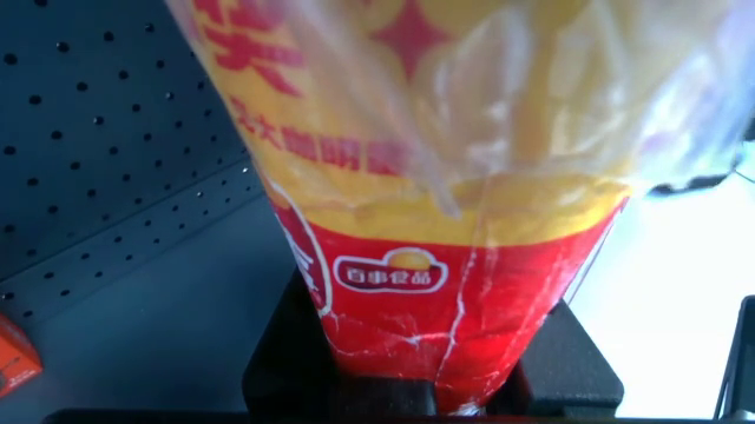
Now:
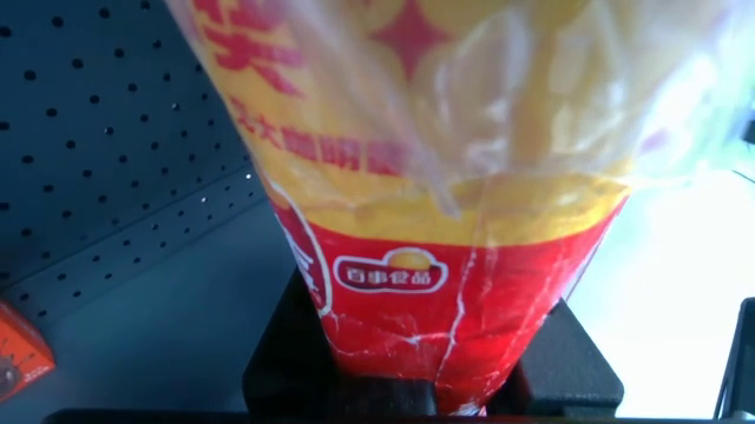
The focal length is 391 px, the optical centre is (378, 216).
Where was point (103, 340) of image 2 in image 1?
[93, 342]
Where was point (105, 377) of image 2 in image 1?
[96, 380]
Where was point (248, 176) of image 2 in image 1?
[245, 169]
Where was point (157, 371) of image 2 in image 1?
[151, 374]
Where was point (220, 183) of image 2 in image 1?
[215, 176]
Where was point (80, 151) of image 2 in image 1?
[67, 142]
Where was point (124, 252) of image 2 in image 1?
[115, 249]
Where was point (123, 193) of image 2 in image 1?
[114, 187]
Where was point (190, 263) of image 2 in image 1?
[184, 259]
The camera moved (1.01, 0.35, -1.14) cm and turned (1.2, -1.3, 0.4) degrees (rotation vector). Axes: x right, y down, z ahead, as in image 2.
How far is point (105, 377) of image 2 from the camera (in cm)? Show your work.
Same point in image 1: (96, 380)
Lens distortion: small
With the camera's turn undone = (96, 380) rotated by (-1.2, 1.3, -0.4) degrees = (108, 389)
Parallax in y = 389 - 377 = 12 px
Pixels from centre = 389 - 216 = 173 px
Depth = (focal length · move down - pixels from centre · move ahead) / parallax = (391 · 0.35 - 173 · (-1.14)) / 12 = (136.85 - (-197.22)) / 12 = 334.07 / 12 = 27.8 cm
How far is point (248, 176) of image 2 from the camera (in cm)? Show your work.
Same point in image 1: (245, 169)
Lens distortion: small
With the camera's turn undone = (245, 169) rotated by (-1.2, 1.3, -0.4) degrees = (255, 178)
Parallax in x = 255 - 248 = 7 px, too small to triangulate
Estimated depth ≈ 39.2 cm
